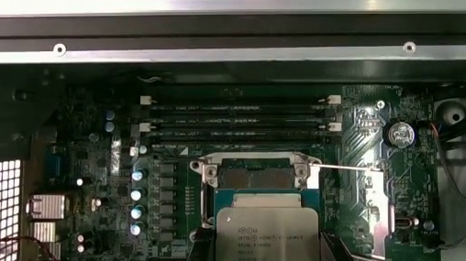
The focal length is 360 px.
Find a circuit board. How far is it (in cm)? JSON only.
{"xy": [145, 131], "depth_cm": 26.7}
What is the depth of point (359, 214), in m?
0.28
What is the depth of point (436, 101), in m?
0.30
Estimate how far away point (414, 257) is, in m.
0.28
